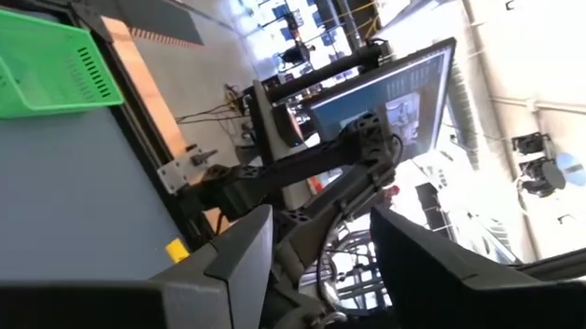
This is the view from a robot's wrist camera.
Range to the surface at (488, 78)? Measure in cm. Maybe 417.9 cm.
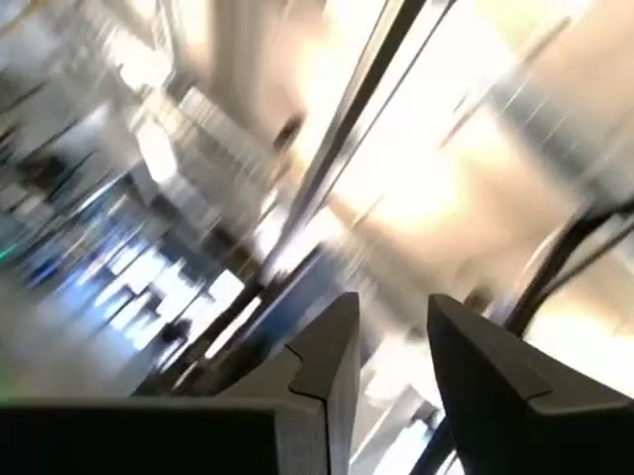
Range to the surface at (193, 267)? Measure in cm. Maybe 487.1 cm.
